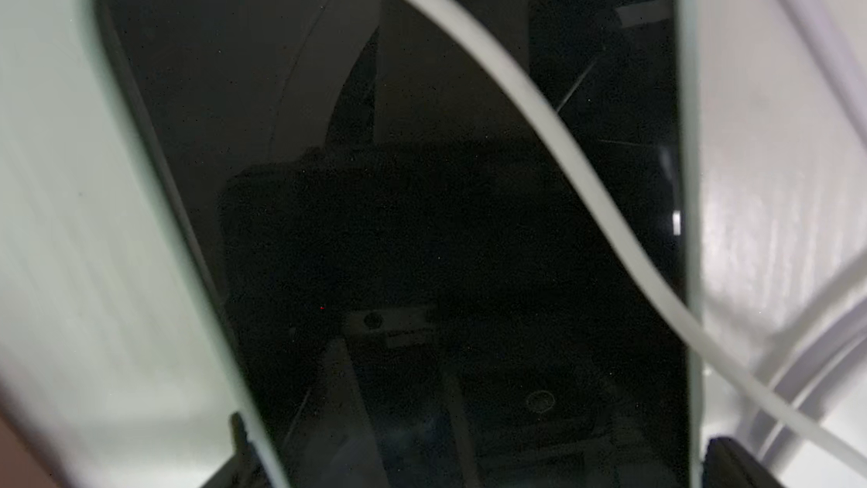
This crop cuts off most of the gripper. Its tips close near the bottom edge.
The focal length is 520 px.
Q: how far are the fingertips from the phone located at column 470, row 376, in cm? That's about 2.0 cm.
